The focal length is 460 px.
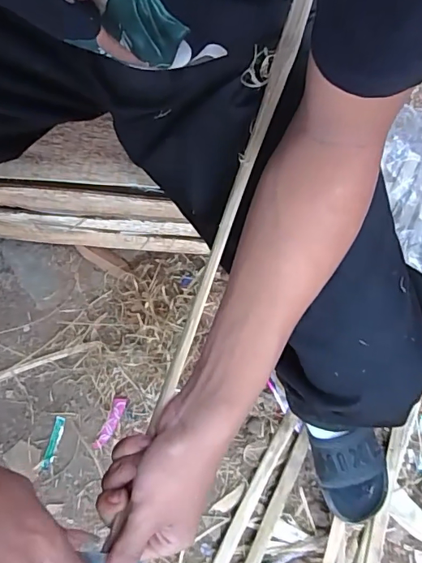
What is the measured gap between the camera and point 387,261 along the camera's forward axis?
1.234 feet

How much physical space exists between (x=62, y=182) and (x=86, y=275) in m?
0.326

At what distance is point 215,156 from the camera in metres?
0.426

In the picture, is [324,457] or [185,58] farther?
[324,457]

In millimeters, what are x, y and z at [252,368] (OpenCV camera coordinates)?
(25, 57, 323)

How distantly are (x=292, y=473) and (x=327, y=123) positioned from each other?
0.649 meters

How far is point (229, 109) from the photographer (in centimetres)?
41.3

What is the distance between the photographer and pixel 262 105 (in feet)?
1.297

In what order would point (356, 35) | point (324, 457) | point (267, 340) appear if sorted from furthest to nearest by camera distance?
point (324, 457) > point (267, 340) > point (356, 35)

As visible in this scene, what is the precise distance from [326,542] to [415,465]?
20.1 centimetres

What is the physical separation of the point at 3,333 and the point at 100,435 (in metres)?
0.247

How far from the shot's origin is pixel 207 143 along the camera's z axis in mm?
426

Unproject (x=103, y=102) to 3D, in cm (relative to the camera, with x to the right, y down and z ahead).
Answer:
(-9.9, -16.3, 39.8)

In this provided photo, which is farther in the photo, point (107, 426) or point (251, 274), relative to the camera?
point (107, 426)

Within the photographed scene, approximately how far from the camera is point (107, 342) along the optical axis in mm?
816

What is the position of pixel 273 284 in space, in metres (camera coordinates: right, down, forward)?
(0.040, 0.000, 0.328)

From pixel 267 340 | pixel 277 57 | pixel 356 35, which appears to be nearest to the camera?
pixel 356 35

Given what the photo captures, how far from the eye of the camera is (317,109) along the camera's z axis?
0.312 metres

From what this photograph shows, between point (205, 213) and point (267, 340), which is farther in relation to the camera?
point (205, 213)

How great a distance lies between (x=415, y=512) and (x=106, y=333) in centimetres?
59.0

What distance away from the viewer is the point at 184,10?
341 millimetres

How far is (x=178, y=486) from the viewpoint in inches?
12.02

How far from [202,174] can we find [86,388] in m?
0.518
